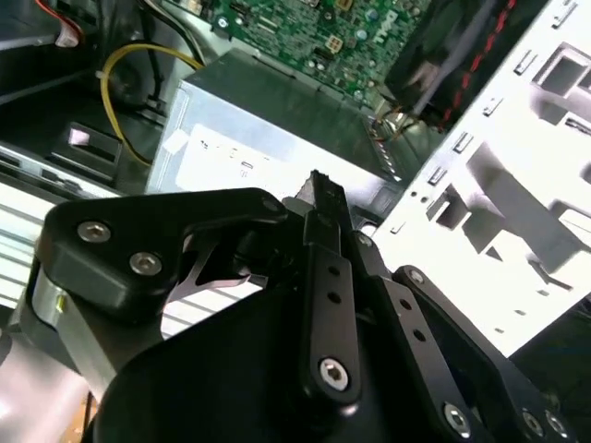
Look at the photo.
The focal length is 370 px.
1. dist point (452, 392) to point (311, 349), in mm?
~31 millimeters
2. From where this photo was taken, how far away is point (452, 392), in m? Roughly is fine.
~0.07 meters
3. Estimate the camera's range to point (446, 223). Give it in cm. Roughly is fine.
~37 centimeters
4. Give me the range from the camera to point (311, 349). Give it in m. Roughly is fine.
~0.07 meters
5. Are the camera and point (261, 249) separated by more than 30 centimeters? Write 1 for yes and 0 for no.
0
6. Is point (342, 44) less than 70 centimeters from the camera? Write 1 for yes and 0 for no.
1
